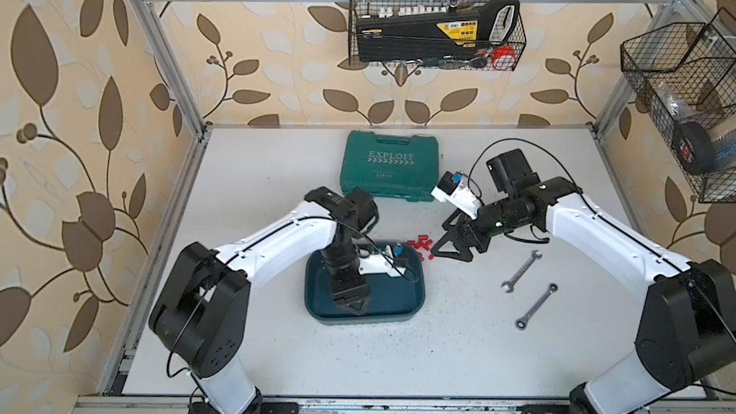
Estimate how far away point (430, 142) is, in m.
1.142
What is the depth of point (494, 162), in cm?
73.0
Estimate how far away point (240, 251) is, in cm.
50.0
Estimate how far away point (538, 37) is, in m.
1.032
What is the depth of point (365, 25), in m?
0.839
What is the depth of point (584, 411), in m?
0.658
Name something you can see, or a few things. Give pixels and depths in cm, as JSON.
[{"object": "red white tape roll", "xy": [503, 56], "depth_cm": 87.5}]
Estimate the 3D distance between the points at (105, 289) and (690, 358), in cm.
98.3
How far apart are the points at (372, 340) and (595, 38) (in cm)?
88.5
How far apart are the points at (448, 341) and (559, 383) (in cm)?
21.6
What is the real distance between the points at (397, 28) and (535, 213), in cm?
44.8
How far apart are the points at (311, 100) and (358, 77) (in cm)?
15.7
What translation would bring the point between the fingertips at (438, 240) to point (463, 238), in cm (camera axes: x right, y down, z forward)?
3.0, -1.8, -8.9
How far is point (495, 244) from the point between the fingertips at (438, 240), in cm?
11.7
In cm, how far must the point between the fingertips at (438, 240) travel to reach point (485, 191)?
14.7
